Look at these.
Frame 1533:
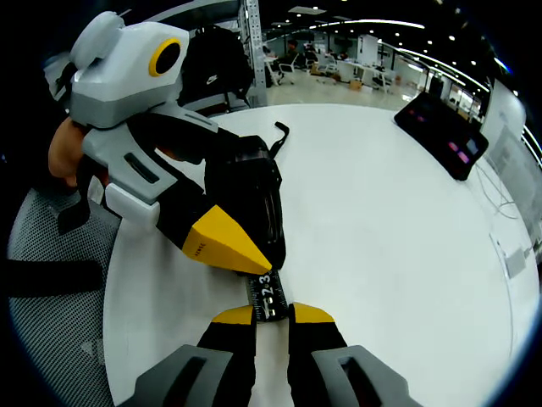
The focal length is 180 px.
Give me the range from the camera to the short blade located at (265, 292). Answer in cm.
11 cm
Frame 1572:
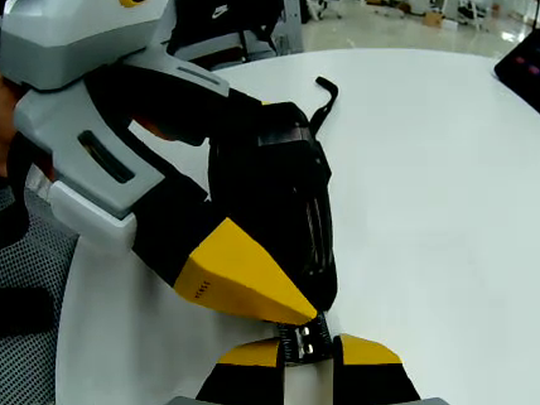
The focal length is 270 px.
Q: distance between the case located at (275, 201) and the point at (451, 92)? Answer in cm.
29 cm
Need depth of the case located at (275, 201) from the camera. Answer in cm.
9 cm
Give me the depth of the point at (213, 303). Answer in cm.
8 cm
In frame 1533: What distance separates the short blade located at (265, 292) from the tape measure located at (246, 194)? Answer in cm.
7 cm
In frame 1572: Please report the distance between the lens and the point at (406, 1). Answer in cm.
266 cm
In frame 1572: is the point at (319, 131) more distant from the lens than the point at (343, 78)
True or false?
False
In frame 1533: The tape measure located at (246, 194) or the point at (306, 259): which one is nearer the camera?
The tape measure located at (246, 194)
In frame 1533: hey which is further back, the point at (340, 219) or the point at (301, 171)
The point at (301, 171)
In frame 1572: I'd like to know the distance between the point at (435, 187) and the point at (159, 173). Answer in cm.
18 cm
